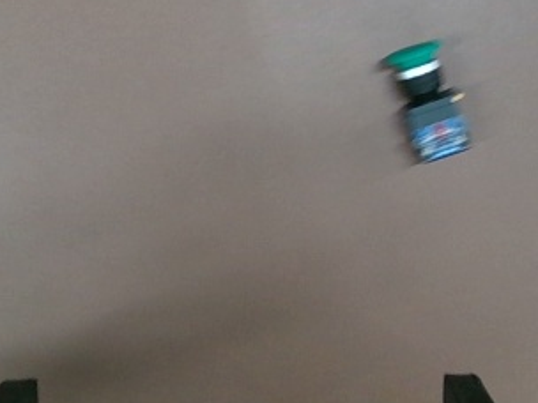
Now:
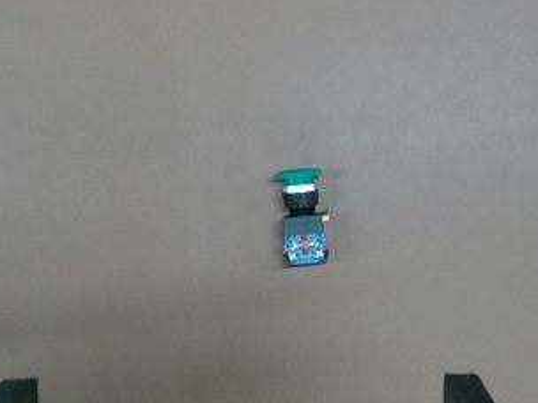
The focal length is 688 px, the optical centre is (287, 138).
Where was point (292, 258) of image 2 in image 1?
[427, 153]
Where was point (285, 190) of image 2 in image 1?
[401, 75]
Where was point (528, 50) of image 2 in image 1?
out of view
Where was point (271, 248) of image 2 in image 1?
[395, 145]
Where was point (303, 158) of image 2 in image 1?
[410, 31]
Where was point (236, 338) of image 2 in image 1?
[377, 254]
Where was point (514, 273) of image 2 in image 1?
out of view
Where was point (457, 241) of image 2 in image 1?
out of view
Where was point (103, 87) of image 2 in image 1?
[150, 4]
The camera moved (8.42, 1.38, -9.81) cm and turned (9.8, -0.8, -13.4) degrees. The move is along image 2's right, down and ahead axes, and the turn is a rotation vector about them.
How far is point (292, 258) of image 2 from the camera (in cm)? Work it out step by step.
In image 1: (427, 153)
Lens distortion: small
With the camera's turn undone = (427, 153) rotated by (-9.8, 0.8, 13.4) degrees = (419, 306)
Parallax in x = 419 - 292 = 127 px
Pixels from centre = 419 - 287 = 132 px
Depth = (focal length · move right - pixels from centre · move ahead) / parallax = (688 · 8.42 - 132 · (-9.81)) / 127 = (5792.96 - (-1294.92)) / 127 = 7087.88 / 127 = 55.8 cm
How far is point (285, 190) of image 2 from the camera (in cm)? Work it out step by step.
In image 1: (401, 75)
Lens distortion: small
With the camera's turn undone = (401, 75) rotated by (-9.8, 0.8, 13.4) degrees = (409, 221)
Parallax in x = 409 - 285 = 124 px
Pixels from centre = 409 - 287 = 122 px
Depth = (focal length · move right - pixels from centre · move ahead) / parallax = (688 · 8.42 - 122 · (-9.81)) / 124 = (5792.96 - (-1196.82)) / 124 = 6989.78 / 124 = 56.4 cm
